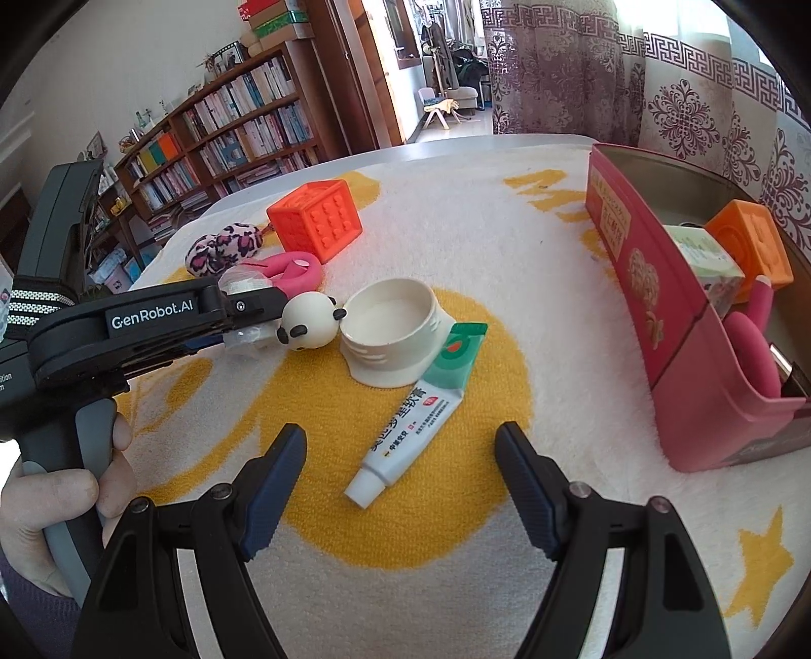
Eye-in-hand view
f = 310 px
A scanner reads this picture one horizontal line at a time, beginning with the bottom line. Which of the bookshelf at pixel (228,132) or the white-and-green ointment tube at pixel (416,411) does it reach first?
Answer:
the white-and-green ointment tube
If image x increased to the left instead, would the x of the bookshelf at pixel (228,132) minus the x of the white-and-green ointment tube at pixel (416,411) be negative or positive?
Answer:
positive
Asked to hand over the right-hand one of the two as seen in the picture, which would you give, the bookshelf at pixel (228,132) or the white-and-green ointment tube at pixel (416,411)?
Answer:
the white-and-green ointment tube
